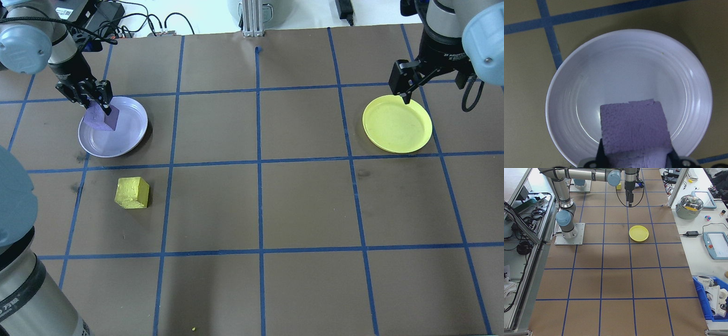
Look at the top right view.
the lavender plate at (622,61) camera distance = 0.212 m.
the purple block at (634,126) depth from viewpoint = 0.139 m.
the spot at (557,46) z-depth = 0.208 m.
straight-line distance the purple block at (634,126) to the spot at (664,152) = 0.028 m.
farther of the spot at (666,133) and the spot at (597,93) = The spot at (597,93).
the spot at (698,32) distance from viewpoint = 0.211 m.
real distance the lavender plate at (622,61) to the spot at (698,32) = 0.098 m.
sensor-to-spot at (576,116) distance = 0.228 m.
